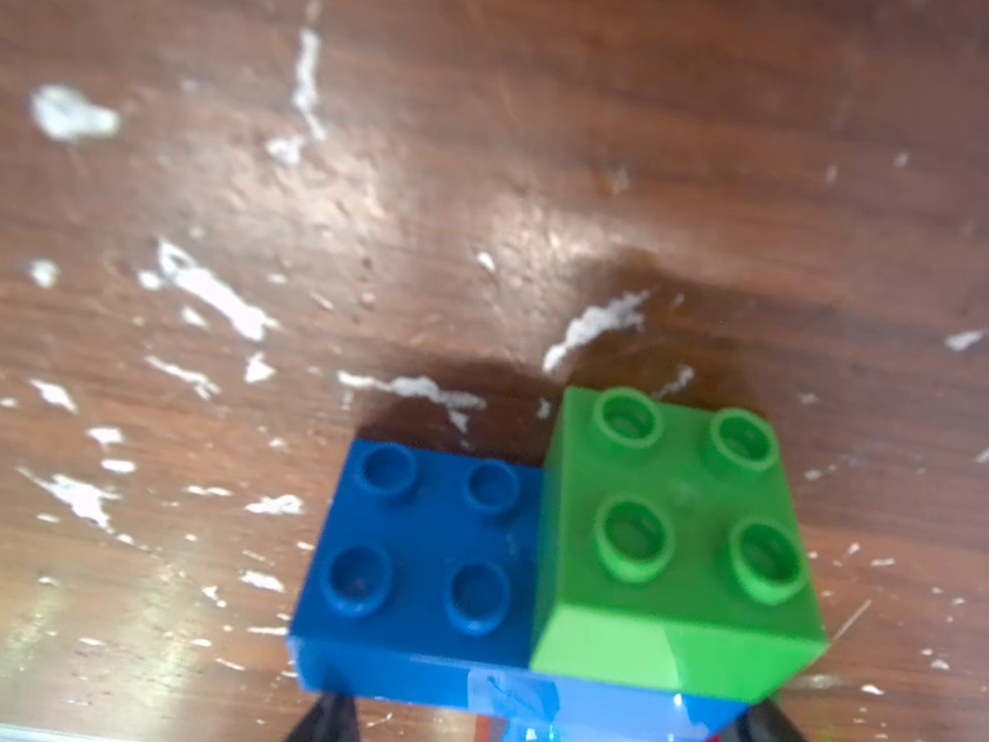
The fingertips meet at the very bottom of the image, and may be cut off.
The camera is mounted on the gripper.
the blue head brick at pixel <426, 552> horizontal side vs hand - Left.
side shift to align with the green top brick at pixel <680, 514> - 0.020 meters right.
